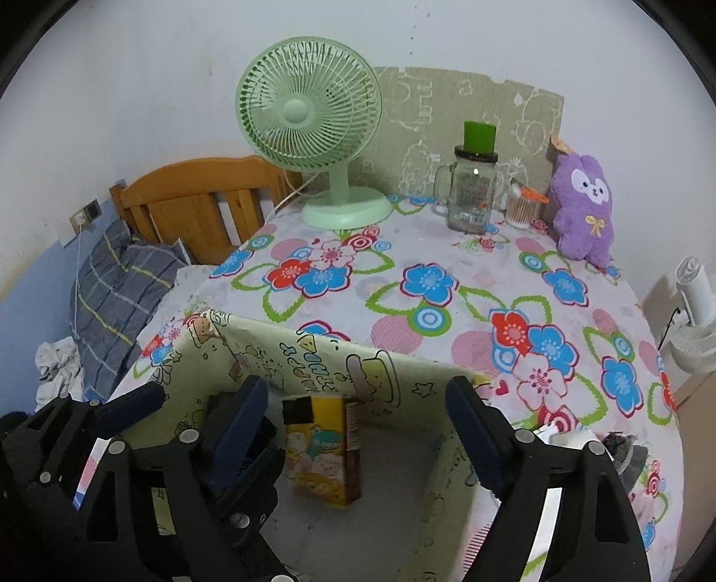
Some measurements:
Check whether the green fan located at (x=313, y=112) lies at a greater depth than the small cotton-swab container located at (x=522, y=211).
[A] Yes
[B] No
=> B
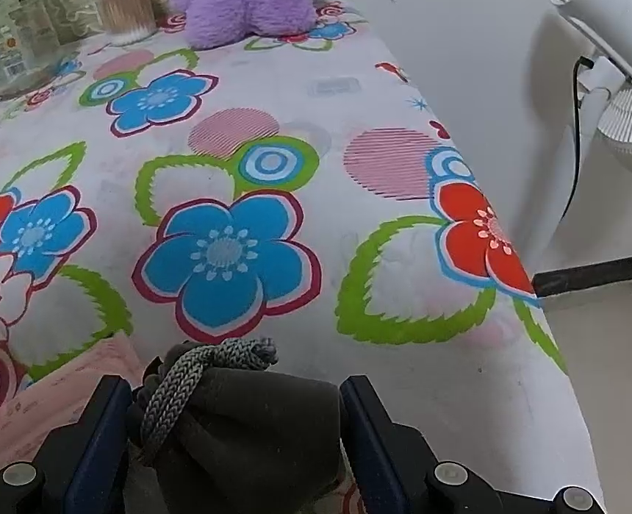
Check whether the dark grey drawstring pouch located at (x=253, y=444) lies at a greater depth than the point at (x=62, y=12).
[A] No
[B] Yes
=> A
